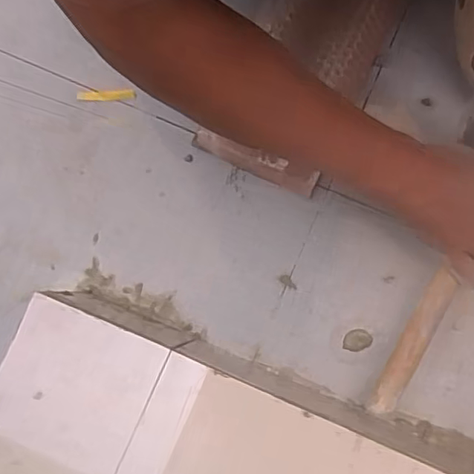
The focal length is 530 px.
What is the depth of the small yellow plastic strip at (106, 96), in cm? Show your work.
Edge pixels: (76, 96), (136, 94)
Real size ≈ 6.2 cm
Size in the image = √((136 - 76)² + (96 - 94)²) = 60 px
Depth = focal length · real size / size in the image = 530 · 6.2 / 60 = 54.8 cm
